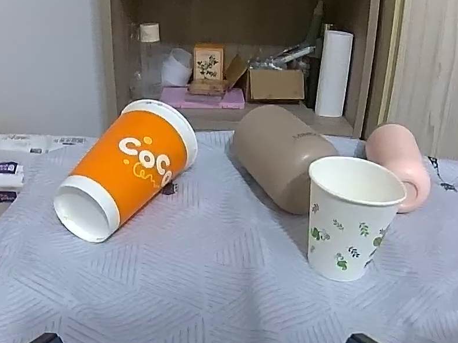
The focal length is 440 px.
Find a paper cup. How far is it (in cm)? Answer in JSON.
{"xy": [367, 187], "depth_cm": 33.0}
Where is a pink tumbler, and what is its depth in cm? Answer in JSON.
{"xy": [390, 145], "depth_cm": 41.9}
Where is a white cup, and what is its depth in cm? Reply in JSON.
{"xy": [176, 67], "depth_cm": 92.3}
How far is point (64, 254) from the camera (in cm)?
35.4
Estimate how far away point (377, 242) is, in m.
0.315
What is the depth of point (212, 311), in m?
0.307
